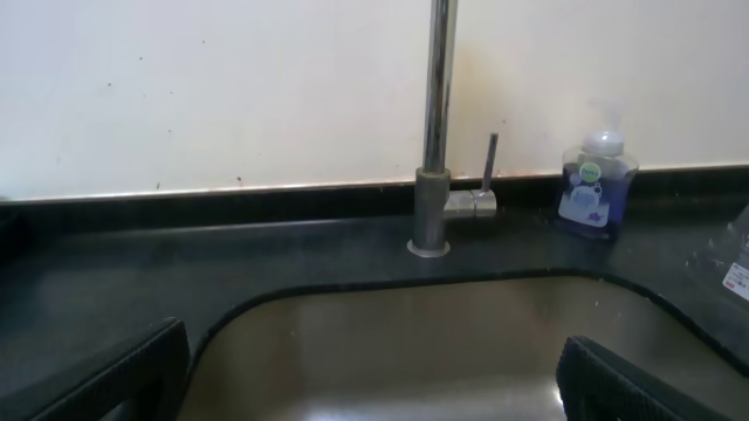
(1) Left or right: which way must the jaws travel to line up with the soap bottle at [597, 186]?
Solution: Right.
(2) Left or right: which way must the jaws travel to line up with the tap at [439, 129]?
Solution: Right.
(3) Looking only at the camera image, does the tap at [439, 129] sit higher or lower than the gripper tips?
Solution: Higher.
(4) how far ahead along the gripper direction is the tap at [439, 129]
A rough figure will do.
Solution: 29 cm.
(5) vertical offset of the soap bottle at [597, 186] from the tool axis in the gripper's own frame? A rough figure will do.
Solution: 9 cm down.
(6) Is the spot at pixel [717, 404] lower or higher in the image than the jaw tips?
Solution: Lower.
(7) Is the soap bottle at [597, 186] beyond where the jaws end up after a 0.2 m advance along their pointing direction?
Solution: Yes.
